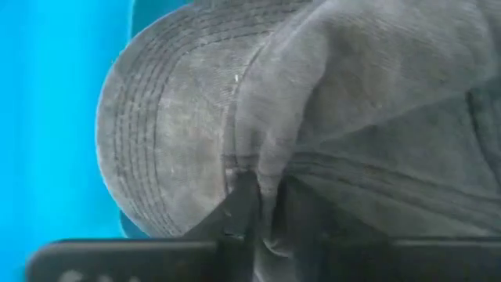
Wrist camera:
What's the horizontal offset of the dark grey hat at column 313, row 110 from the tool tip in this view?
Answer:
right by 0.6 inches
